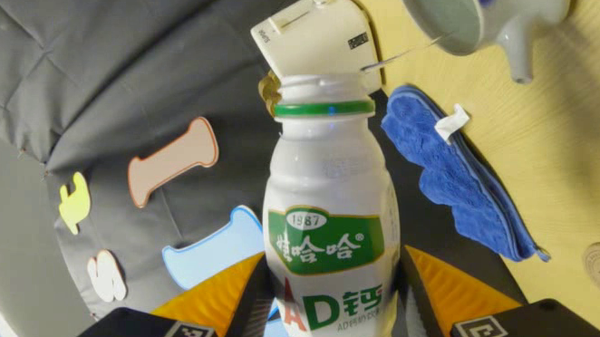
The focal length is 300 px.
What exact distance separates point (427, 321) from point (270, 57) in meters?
0.382

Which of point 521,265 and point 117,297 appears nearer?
point 521,265

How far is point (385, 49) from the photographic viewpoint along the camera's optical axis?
394 mm

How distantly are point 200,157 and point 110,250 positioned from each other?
462mm

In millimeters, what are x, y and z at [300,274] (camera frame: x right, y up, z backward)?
(-1, -47, -105)

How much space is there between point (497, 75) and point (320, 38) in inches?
9.68

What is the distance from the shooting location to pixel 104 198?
28.55 inches

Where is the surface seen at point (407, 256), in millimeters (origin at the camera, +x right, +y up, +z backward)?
(49, -49, -126)

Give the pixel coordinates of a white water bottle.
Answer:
[329,225]

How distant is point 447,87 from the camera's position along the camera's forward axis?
0.301 metres

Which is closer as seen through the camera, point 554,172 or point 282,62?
point 554,172

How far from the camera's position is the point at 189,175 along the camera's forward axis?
64.8 cm

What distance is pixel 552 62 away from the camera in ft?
0.414

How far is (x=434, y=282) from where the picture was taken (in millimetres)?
102

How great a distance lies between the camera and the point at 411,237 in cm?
50.0

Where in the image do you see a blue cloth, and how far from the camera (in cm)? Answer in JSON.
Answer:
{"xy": [456, 170], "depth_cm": 34.9}

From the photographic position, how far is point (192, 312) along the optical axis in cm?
9.1

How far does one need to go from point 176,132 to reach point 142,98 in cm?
16.8

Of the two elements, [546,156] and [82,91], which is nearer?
[546,156]
